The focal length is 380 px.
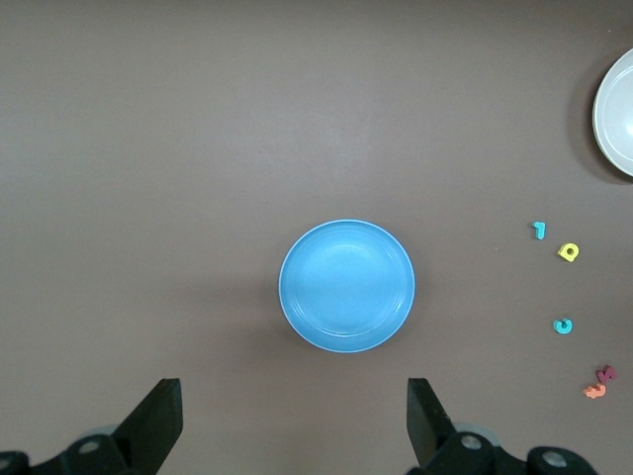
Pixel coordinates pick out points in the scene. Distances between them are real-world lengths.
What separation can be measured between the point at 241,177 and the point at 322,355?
29.7cm

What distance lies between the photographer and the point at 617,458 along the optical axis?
0.616 meters

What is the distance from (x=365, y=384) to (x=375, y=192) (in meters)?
0.298

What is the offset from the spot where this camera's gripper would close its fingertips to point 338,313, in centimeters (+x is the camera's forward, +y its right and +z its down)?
(41.3, 3.9, 4.5)

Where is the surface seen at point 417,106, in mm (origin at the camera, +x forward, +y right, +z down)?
(556, 143, -197)

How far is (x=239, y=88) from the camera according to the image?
55.1 cm

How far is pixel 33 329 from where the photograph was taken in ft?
1.915

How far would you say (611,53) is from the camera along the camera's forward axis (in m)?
0.551

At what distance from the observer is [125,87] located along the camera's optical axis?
0.549 meters

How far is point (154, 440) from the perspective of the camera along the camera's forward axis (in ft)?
0.413

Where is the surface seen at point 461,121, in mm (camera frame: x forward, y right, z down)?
(559, 208, -177)

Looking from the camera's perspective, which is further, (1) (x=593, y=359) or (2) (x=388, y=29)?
(1) (x=593, y=359)

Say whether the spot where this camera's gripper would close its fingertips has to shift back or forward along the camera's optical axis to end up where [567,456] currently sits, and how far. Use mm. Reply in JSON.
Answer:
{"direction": "back", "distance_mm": 70}

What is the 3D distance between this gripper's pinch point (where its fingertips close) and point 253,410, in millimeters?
491

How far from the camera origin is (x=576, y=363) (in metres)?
0.599

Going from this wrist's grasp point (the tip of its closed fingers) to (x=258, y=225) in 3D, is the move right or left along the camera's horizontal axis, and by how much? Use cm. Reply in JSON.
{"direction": "left", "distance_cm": 8.0}

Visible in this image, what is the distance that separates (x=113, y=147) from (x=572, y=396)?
0.803 meters

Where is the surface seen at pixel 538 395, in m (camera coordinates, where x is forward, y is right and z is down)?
(0.604, 0.348, 0.244)

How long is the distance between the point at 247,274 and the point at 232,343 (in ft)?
0.364

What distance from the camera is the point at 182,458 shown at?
1.995ft

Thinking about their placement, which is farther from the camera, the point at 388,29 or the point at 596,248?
the point at 596,248

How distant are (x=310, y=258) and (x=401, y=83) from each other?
28.6 cm

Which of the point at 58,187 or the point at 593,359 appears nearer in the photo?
the point at 58,187

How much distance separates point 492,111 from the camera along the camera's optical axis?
558mm

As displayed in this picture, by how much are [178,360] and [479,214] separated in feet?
1.676
